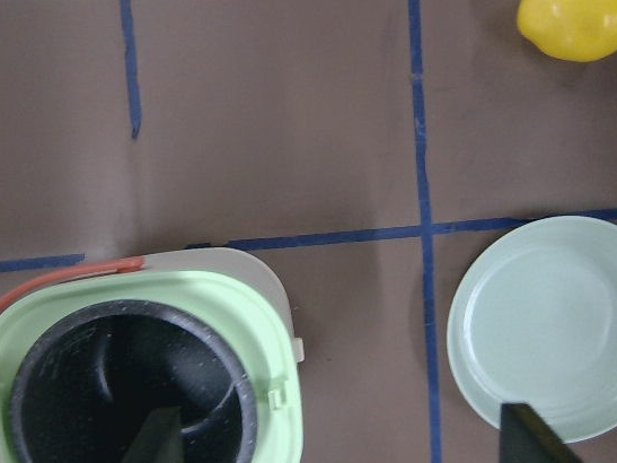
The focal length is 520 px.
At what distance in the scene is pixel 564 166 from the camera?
462 mm

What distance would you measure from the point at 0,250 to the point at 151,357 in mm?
182

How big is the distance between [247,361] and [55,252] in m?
0.26

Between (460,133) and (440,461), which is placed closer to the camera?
(460,133)

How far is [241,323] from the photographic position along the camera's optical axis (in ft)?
0.95

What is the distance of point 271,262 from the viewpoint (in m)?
0.46

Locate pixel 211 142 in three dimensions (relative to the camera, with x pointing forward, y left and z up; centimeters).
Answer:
(45.2, 8.4, 7.7)

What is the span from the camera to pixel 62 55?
0.44 metres

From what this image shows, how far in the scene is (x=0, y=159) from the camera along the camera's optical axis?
1.472ft

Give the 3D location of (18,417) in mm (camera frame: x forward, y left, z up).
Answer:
(278, 156, -100)

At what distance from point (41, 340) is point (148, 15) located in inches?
11.48

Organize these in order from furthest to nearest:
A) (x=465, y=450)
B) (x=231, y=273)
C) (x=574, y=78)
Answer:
(x=465, y=450), (x=574, y=78), (x=231, y=273)

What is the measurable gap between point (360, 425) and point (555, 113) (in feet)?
1.08

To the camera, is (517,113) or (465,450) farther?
(465,450)

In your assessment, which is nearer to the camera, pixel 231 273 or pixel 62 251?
pixel 231 273

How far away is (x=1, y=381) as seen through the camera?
0.944 ft

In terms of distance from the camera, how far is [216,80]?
0.45 m

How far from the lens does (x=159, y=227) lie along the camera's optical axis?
1.503 ft

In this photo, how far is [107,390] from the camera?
0.39 meters

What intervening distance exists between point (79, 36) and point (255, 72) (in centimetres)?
15.3

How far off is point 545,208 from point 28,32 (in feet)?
1.56

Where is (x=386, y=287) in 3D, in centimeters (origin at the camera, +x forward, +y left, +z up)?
(46.9, -7.0, -5.0)

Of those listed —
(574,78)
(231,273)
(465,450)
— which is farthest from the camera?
(465,450)
